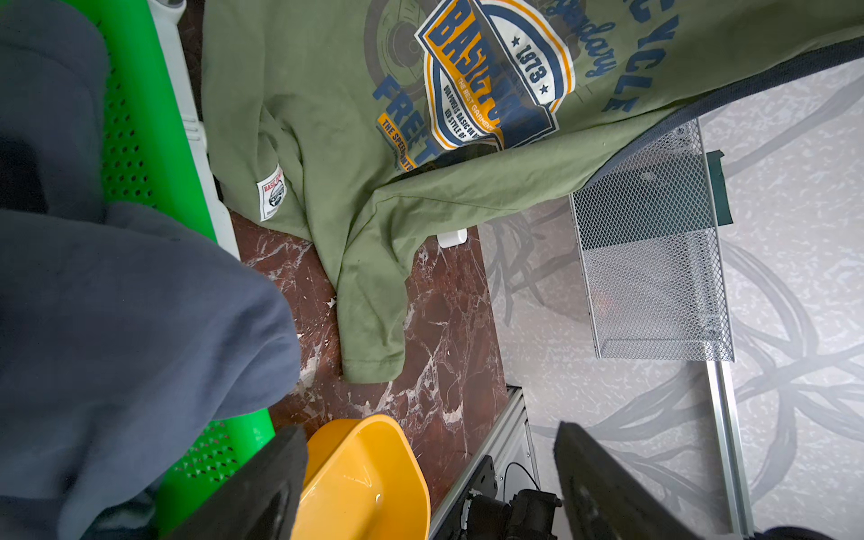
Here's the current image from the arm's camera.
Query: From the point of view of a person staring straight into this camera, is the bright green perforated plastic basket located at [148, 165] toward their left or right?
Result: right
Query: After a top-bottom mirror of this image, would the small white label located at [271, 186] sit in the right or left half?
Result: left
